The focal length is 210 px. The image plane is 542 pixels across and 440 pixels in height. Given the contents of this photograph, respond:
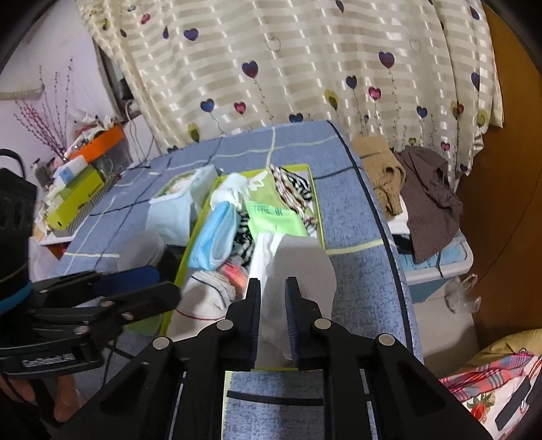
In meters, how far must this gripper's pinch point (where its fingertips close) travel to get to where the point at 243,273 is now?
0.068

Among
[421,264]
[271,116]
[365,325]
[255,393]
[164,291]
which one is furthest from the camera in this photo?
[271,116]

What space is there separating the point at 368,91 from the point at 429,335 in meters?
0.994

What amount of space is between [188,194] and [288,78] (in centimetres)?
51.5

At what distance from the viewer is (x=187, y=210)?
9.97 inches

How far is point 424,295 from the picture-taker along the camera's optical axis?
0.630 m

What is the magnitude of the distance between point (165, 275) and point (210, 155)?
404 mm

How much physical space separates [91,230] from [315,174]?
23.12 inches

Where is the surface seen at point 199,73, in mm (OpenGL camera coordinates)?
(-225, 495, -495)

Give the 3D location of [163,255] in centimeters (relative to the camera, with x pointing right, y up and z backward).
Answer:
(-12.7, -3.0, -22.5)

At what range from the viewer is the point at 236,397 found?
0.137 meters

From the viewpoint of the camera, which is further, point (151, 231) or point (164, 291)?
point (151, 231)

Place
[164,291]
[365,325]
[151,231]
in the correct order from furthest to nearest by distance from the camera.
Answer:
[151,231], [365,325], [164,291]

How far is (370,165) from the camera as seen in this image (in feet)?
1.528

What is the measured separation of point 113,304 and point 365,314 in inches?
7.70

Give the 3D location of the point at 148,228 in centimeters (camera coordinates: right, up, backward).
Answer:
(-17.4, 0.2, -26.3)

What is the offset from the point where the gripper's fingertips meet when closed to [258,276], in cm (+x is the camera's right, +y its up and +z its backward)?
(-1.1, -0.3, -4.7)

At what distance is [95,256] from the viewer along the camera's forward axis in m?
0.332

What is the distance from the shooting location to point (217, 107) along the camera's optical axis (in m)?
0.573

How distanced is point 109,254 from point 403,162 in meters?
0.912

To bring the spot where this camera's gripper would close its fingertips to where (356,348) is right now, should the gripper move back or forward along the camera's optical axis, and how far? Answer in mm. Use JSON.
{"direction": "back", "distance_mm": 64}

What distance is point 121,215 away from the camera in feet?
1.384

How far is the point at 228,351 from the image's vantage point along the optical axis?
0.226 feet

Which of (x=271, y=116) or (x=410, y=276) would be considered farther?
(x=271, y=116)

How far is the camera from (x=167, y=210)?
255 millimetres

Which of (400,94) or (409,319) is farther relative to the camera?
(400,94)

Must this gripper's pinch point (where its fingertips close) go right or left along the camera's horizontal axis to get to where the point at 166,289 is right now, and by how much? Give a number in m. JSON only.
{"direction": "left", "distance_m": 0.065}
